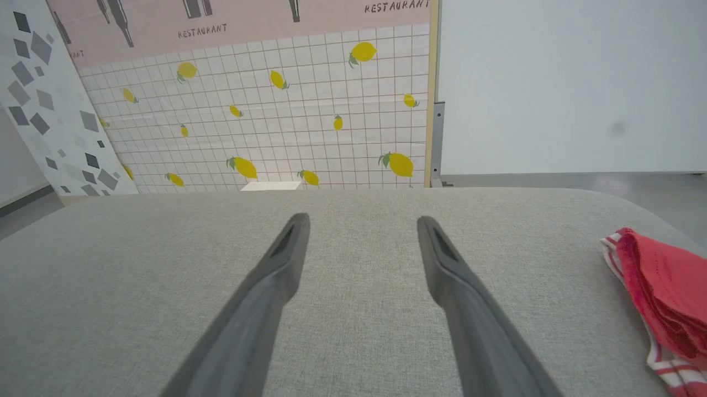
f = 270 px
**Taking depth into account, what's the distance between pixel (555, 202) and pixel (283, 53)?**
0.806 meters

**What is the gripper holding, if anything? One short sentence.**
The gripper is not holding anything.

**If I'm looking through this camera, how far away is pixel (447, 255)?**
0.089 meters

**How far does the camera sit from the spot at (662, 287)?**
0.206 meters

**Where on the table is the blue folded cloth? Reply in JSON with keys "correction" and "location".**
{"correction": "the folded cloth is red, not blue", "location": "right side of the table"}

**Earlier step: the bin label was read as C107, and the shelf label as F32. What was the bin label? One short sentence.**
The bin label was C107.

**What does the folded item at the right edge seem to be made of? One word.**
Fabric

